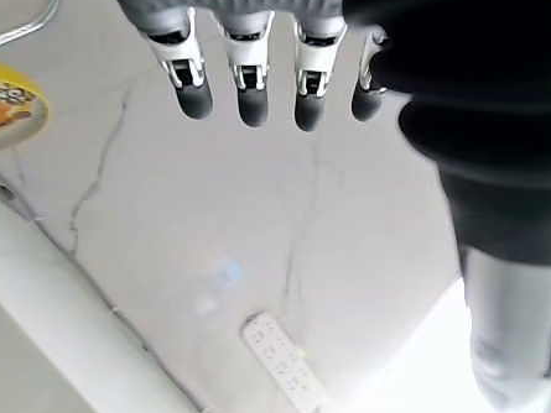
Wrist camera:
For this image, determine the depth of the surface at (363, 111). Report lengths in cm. The camera sees the surface at (363, 111) at a depth of 19.9 cm.
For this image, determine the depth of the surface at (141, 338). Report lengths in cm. The camera sees the surface at (141, 338) at a depth of 74.5 cm.
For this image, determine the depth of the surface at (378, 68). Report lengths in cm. The camera sees the surface at (378, 68) at a depth of 7.0 cm.
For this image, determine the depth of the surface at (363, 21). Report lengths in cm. The camera sees the surface at (363, 21) at a depth of 6.6 cm.
